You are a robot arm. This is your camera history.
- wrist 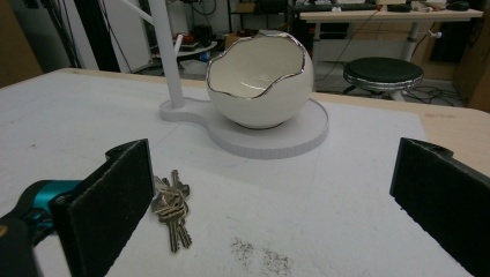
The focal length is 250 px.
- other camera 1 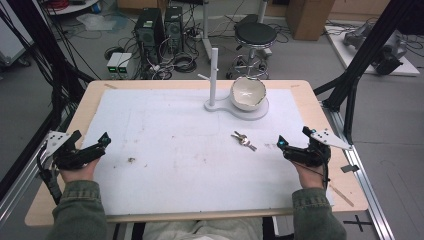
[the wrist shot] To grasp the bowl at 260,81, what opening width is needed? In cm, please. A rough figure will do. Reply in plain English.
Measured across, the bowl at 260,81 comes to 12 centimeters.
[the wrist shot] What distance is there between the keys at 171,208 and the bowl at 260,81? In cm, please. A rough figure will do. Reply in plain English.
The actual distance between the keys at 171,208 and the bowl at 260,81 is close to 22 centimeters.
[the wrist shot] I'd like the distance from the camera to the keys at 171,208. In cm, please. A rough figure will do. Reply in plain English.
Relative to the camera, the keys at 171,208 sits at a depth of 23 centimeters.
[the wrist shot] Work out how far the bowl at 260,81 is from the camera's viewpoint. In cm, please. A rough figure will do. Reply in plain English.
The camera is separated from the bowl at 260,81 by 37 centimeters.
